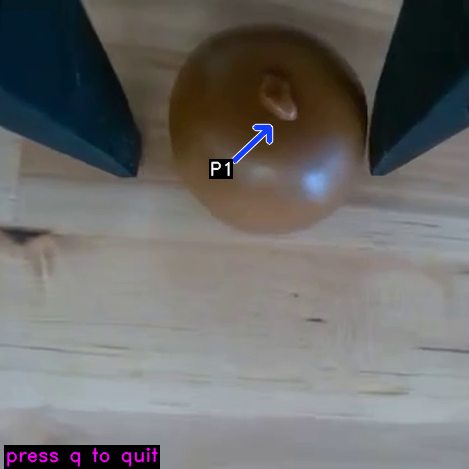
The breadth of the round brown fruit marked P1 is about 4.3 centimetres.
